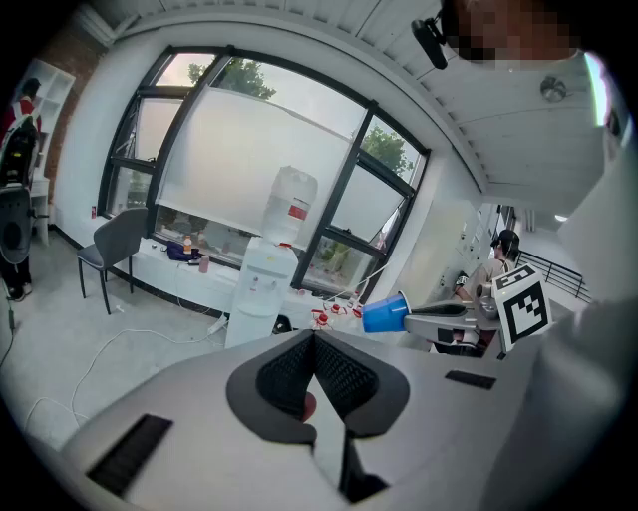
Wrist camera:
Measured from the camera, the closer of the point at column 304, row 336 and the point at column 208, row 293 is the point at column 304, row 336.
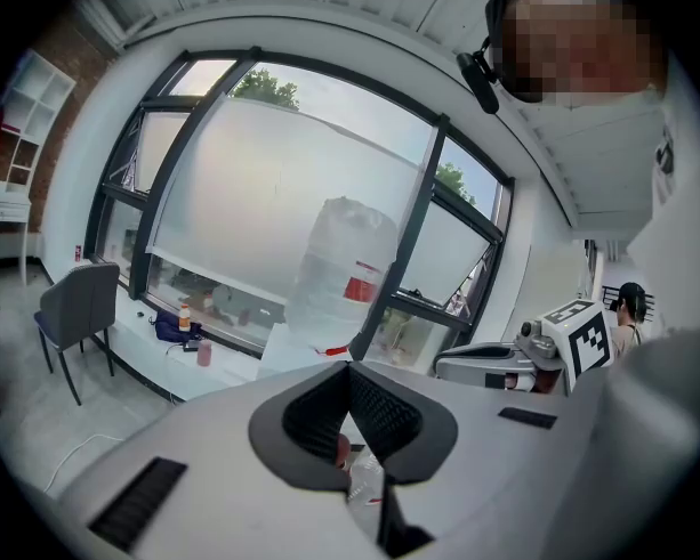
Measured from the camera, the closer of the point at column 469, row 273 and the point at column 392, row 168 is the point at column 392, row 168.
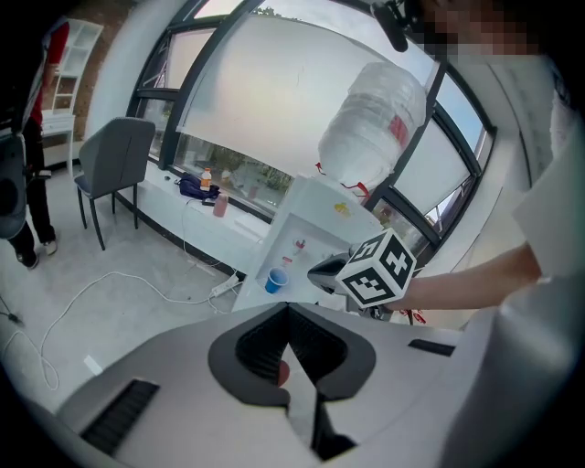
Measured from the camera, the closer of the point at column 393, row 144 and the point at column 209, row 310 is the point at column 393, row 144.
